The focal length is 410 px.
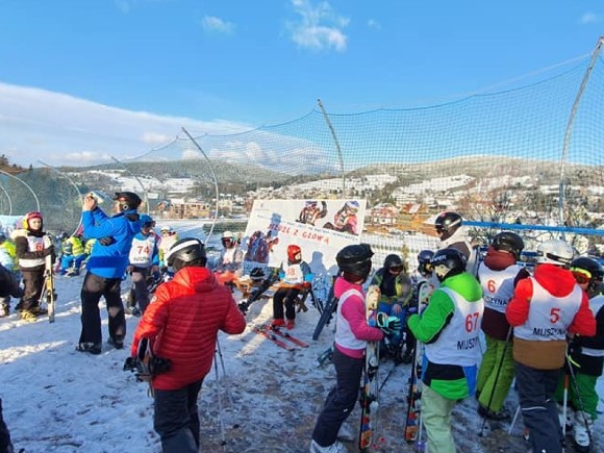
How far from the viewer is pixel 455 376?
11.0ft

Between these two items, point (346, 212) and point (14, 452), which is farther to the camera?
point (346, 212)

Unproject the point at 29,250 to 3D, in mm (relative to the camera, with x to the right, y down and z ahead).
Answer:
(-5125, 445, 8455)

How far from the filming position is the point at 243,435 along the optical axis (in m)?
4.41

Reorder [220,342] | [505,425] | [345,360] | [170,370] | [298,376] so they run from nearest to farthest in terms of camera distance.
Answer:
[170,370]
[345,360]
[505,425]
[298,376]
[220,342]

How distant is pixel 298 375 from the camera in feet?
19.6

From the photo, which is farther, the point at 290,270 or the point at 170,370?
the point at 290,270

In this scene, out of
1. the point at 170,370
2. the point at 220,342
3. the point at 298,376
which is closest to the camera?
the point at 170,370

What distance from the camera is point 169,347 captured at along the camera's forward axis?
320 cm

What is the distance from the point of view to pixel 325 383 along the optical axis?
571cm

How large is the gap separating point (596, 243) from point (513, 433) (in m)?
4.21

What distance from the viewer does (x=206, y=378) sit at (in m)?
6.06

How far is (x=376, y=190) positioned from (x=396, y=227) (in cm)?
97

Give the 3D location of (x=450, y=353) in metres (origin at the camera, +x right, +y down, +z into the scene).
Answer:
(1.25, 1.06, 3.36)

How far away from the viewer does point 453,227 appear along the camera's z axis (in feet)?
16.7

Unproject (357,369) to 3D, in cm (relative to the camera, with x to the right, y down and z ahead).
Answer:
(53, 131, 378)

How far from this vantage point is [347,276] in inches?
153

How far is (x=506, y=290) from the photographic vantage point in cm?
448

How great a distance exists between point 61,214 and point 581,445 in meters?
17.7

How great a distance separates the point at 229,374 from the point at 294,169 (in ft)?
19.0

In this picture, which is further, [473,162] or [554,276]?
[473,162]

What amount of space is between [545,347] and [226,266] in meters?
7.55

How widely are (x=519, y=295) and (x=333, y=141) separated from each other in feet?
21.6
